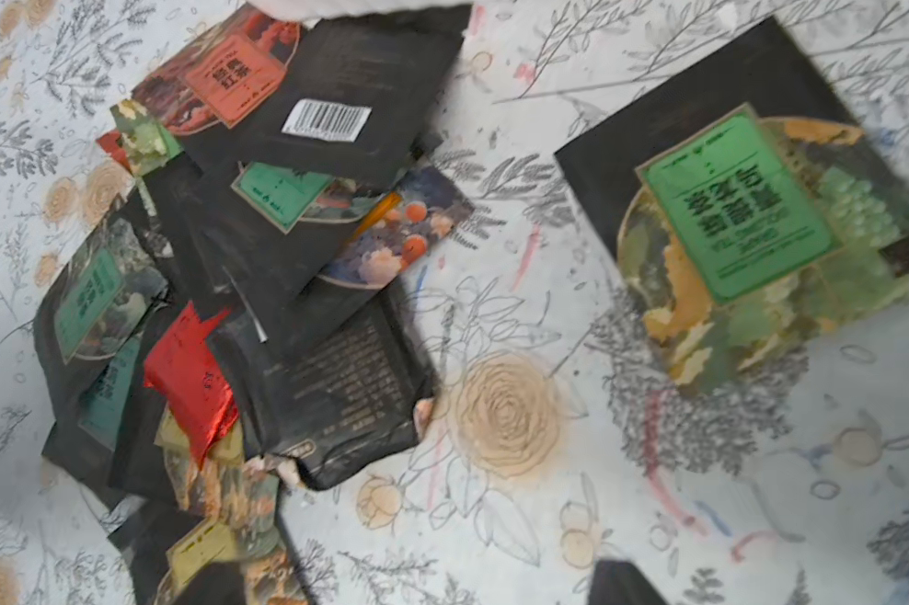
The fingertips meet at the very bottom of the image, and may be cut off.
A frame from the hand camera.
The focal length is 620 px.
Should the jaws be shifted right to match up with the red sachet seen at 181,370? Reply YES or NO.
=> NO.
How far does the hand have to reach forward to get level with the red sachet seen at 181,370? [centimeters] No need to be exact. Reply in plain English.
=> The forward offset of the red sachet seen at 181,370 from the gripper's fingertips along the approach axis is 14 cm.
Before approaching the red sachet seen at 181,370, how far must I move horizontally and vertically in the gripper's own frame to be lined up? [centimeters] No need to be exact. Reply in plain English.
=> The in-plane displacement from the gripper axis to the red sachet seen at 181,370 amounts to 10 cm to the left and 7 cm down.
